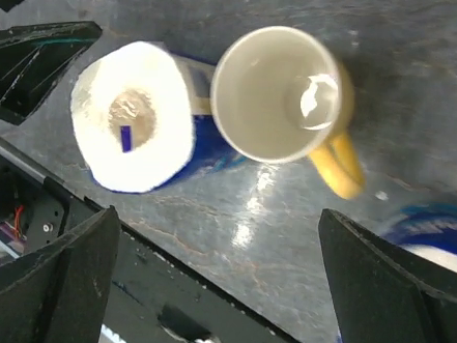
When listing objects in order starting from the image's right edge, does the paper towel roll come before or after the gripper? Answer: after
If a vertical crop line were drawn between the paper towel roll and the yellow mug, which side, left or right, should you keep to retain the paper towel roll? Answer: left
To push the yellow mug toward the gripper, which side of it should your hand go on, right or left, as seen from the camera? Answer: right
